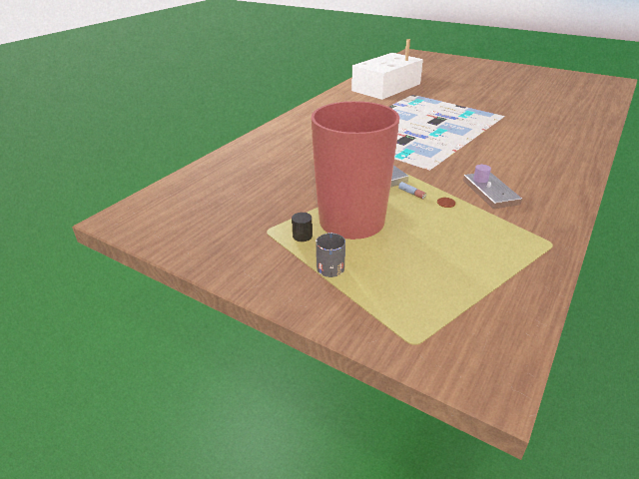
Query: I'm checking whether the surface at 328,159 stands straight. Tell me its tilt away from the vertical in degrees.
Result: 2
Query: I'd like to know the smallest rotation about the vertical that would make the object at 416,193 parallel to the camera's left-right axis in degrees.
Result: 47
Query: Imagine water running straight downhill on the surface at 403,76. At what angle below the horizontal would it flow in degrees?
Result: 90
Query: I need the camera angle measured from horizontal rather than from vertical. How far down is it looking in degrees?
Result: 35
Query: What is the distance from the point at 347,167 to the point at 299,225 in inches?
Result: 3.9
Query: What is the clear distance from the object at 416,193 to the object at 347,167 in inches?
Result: 2.6
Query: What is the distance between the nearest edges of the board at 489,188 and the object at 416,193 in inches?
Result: 3.0
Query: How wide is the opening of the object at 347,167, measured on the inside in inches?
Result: 3.8
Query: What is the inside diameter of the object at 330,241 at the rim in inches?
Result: 1.2
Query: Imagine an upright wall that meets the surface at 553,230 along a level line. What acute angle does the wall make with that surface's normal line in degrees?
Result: 0
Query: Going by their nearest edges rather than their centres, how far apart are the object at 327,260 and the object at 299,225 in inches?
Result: 1.8
